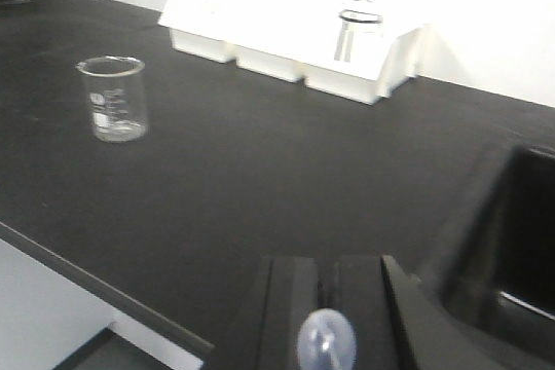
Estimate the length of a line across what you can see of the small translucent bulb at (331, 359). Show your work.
Real size ≈ 1.0 cm
Edges: (298, 359), (355, 359)
Apparent size = 355 − 298 = 57 px
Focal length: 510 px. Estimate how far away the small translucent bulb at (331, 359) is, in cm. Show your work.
Distance from the camera = focal length × real size ÷ apparent size = 510 × 1.0 ÷ 57 = 8.9 cm
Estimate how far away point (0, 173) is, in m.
0.58
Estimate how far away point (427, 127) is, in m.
0.77
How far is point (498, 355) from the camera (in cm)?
34.8
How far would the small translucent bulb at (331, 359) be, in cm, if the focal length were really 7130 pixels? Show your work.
Distance from the camera = focal length × real size ÷ apparent size = 7130 × 1.0 ÷ 57 = 125.1 cm
